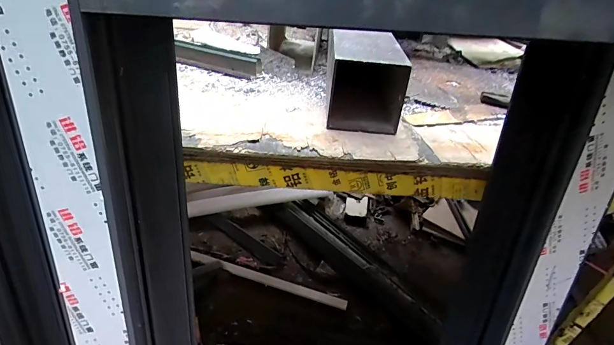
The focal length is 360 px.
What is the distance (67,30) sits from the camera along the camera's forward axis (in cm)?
18.5

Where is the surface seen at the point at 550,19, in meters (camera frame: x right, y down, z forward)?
(0.121, -0.076, 0.180)

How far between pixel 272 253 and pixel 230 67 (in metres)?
0.724

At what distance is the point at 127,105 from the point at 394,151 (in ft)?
0.805

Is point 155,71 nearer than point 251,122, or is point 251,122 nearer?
point 155,71

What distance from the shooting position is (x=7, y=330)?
368 mm

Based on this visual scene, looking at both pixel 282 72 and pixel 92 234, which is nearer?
pixel 92 234

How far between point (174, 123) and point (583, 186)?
1.056 ft

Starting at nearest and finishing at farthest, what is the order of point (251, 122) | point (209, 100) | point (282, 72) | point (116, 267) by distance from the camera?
point (116, 267)
point (251, 122)
point (209, 100)
point (282, 72)

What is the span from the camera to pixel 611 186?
28.5 centimetres

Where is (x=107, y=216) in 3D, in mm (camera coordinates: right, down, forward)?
(-125, 28, 227)

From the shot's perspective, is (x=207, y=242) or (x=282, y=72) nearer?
(x=282, y=72)

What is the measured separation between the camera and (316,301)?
1.030 meters

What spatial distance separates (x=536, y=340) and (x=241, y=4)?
40.3 cm

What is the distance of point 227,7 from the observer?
18.0 centimetres

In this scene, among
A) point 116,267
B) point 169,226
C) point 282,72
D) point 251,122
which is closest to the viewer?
point 116,267

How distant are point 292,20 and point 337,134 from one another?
0.221 m

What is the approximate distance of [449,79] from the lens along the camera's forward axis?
2.074 ft

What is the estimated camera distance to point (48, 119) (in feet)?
0.669

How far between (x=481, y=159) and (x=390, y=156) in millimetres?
97

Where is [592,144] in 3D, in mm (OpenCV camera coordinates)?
(216, -21, 274)

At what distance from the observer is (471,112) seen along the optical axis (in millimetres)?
487

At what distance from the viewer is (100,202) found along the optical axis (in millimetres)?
224
